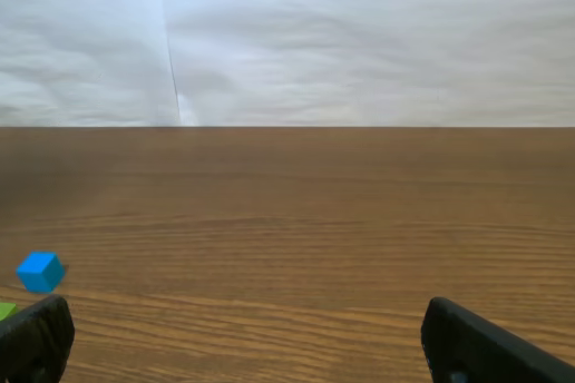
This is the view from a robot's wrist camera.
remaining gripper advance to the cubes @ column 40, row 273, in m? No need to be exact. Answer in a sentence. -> The along-axis distance from the fingertips to the cubes @ column 40, row 273 works out to 0.18 meters.
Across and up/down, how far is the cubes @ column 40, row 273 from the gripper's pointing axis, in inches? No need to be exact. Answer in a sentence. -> Aligning the claw with the cubes @ column 40, row 273 in the gripper's frame takes 8 inches left and 5 inches down.
